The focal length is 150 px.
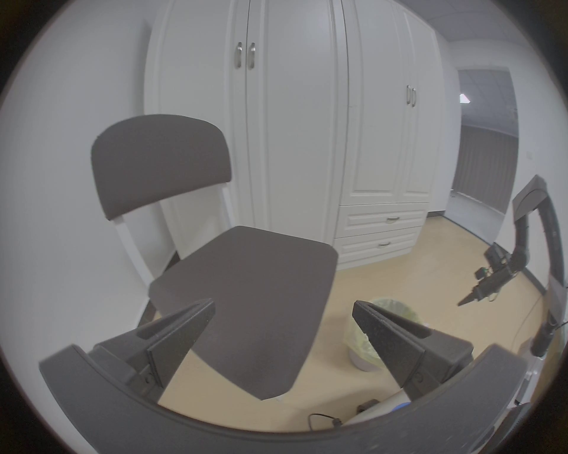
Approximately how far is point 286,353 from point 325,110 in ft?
2.369

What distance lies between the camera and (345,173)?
2.072 ft

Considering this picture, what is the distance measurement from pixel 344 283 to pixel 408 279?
464 millimetres

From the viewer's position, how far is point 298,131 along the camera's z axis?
520 millimetres

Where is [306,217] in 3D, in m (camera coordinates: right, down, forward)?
(0.103, -0.048, 0.698)

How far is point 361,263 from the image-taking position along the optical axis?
949mm

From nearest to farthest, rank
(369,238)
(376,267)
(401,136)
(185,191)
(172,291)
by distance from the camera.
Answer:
1. (172,291)
2. (185,191)
3. (401,136)
4. (369,238)
5. (376,267)

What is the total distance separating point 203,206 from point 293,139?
1.448 ft

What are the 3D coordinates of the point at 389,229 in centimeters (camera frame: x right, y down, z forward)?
(66.1, 1.3, 84.5)

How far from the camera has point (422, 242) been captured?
1.184 metres

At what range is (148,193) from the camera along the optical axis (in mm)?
259

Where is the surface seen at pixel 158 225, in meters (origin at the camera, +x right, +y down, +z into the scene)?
(-0.767, -0.011, 0.779)

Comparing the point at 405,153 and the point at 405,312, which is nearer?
the point at 405,312

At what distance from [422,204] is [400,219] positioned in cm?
23.0

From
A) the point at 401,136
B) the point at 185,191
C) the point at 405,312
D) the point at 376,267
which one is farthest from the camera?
the point at 376,267

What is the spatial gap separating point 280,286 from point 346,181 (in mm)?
565

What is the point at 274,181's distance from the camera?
59.5cm

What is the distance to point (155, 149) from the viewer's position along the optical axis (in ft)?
0.837

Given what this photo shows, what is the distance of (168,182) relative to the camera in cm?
29.7

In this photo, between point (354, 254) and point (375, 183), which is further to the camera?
point (354, 254)

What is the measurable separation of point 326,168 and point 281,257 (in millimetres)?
440

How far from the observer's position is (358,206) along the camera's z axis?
722 millimetres

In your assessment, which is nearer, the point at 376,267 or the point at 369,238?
the point at 369,238
